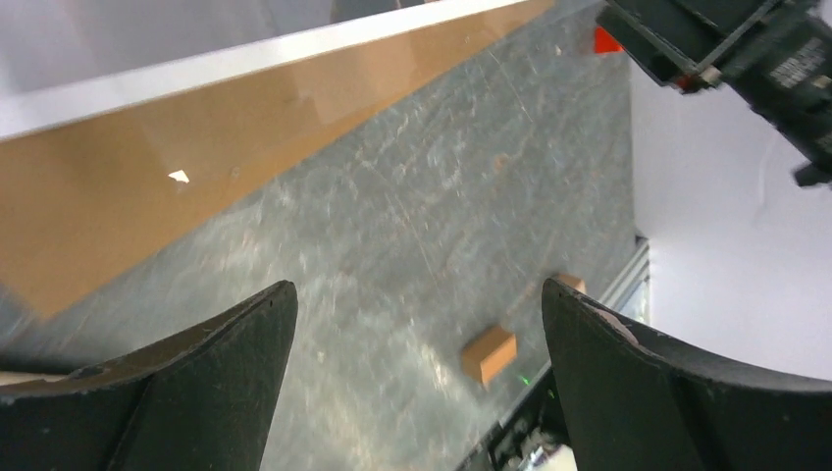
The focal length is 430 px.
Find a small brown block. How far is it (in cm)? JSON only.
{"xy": [490, 352], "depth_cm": 37.7}
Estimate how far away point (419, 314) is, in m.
0.335
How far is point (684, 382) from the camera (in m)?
0.068
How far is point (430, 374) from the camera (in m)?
0.360
